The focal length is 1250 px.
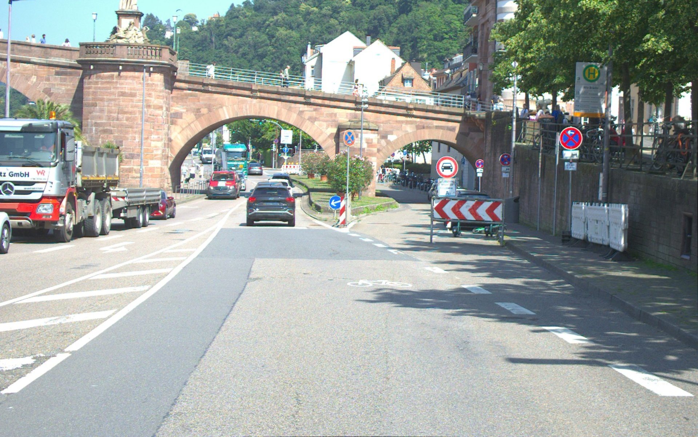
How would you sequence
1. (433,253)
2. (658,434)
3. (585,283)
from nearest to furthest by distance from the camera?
(658,434) → (585,283) → (433,253)

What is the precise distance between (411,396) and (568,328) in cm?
446

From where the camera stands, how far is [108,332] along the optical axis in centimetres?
1222

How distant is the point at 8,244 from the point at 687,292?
16.4 m

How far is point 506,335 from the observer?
1220 centimetres

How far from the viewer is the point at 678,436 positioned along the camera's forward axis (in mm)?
7500

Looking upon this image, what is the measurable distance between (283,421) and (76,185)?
24396mm

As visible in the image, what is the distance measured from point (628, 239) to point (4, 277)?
40.9 ft

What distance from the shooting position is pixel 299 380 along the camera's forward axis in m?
9.52

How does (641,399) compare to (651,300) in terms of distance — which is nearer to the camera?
(641,399)

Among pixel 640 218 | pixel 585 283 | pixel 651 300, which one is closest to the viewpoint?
pixel 651 300

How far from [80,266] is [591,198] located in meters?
14.3

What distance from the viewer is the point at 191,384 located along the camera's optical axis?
9261mm

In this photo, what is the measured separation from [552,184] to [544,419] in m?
35.1

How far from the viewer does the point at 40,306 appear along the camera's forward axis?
1455 cm

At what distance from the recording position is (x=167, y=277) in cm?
1886

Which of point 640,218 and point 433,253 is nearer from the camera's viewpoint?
point 640,218

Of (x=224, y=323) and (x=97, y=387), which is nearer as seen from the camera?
(x=97, y=387)

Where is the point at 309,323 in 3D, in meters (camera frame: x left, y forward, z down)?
(0.39, 13.30, 1.16)

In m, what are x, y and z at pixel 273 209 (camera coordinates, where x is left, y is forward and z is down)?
(2.59, 44.48, -0.16)

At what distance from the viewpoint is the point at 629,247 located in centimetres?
2438

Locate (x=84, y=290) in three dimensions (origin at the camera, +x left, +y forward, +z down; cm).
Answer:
(354, 1683, 102)

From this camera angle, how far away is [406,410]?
325 inches
